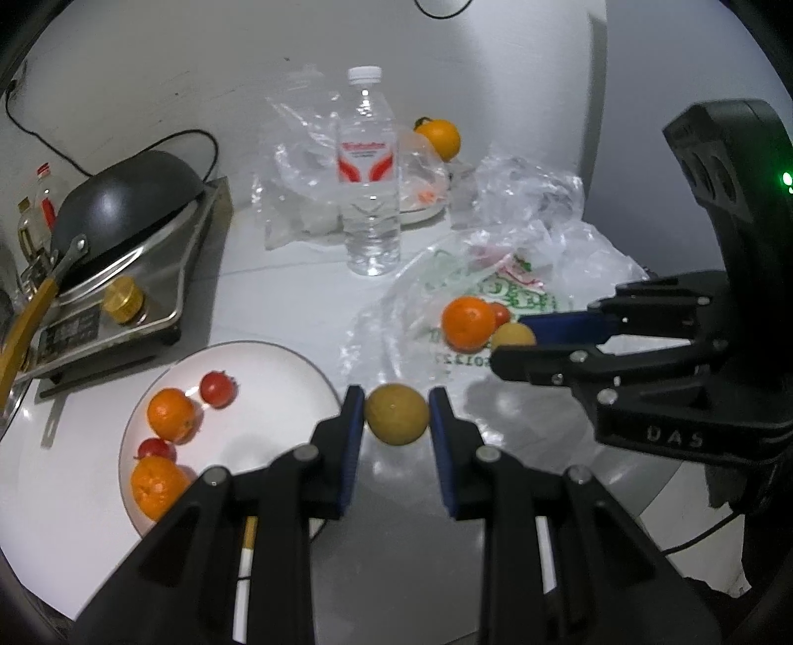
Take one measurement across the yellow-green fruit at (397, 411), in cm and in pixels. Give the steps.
Physical size: about 2.5 cm
Edge pixels: (397, 383), (397, 446)
Size in the image = 446 - 383 = 63 px
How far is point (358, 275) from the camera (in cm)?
34.6
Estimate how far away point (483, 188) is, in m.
0.300
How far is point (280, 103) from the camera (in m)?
0.273
